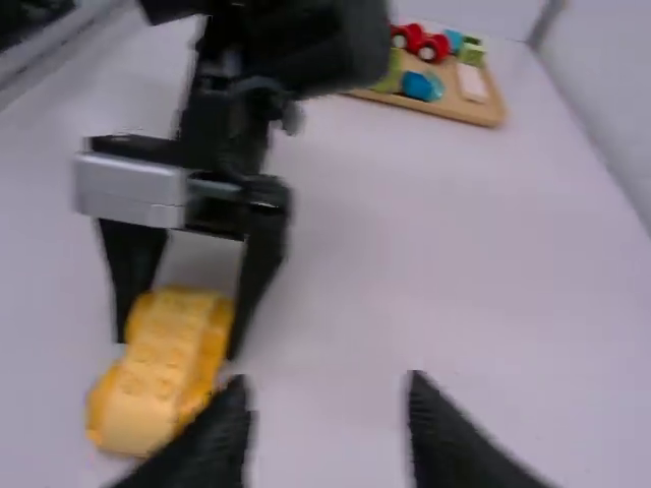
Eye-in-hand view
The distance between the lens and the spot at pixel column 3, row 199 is 11.8 inches.
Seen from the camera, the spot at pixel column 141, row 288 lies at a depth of 9.2 inches.
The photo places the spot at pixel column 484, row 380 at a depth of 10.6 inches.
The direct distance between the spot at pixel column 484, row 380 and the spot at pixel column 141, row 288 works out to 9.0 inches.
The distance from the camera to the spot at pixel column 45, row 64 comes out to 16.4 inches.
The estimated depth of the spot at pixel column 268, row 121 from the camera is 9.5 inches.
